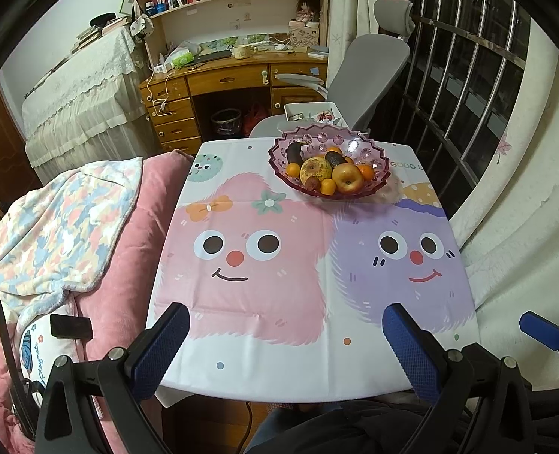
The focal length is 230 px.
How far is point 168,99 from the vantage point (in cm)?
115.3

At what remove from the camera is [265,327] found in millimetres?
351

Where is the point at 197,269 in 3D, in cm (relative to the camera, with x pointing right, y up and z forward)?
(-15.8, -8.1, 41.8)

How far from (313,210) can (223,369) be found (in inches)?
13.90

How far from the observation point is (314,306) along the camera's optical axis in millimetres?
368

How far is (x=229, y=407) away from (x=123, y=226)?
87.2 cm

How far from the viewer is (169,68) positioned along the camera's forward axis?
1.105 meters

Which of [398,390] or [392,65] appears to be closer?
[398,390]

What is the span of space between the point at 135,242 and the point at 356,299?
2.080 ft

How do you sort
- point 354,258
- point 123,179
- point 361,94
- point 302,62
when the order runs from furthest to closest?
point 302,62 > point 123,179 > point 361,94 > point 354,258

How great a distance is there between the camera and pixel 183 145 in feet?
4.812

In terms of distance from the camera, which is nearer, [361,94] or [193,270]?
[193,270]

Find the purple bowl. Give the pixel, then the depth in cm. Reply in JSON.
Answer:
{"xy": [329, 166], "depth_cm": 45.5}

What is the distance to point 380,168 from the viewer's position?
18.89 inches

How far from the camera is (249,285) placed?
395mm

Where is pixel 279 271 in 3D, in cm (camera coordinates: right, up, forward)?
(0.0, -7.9, 40.9)

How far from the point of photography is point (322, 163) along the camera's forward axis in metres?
0.450

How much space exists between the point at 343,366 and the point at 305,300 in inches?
5.07
